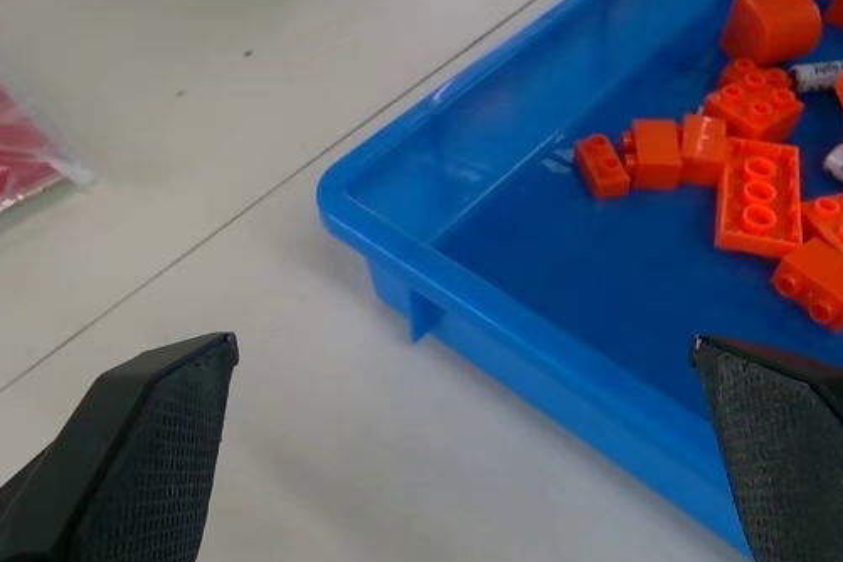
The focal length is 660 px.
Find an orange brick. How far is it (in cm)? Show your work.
Pixel: (599, 167)
Opposite edges: (586, 137), (615, 196)
Apparent size = √((615 - 586)² + (196 - 137)²) = 66 px
Real size ≈ 2.9 cm
Depth = focal length × real size / apparent size = 660 × 2.9 / 66 = 29.0 cm
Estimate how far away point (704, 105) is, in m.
0.29
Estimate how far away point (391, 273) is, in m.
0.22
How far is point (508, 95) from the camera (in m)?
0.27
